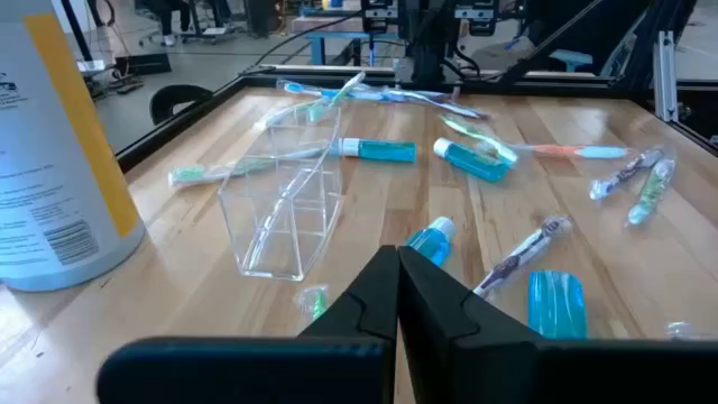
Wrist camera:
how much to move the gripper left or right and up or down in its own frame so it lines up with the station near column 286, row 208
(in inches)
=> Shift 3.5 inches to the left and 3.0 inches down.
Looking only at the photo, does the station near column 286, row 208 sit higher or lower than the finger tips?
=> In the photo, the station near column 286, row 208 appears higher than the finger tips.
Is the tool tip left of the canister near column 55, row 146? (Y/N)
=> N.
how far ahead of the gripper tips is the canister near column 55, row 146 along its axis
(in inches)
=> About 5.7 inches.
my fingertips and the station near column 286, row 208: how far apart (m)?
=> Looks like 0.287 meters.
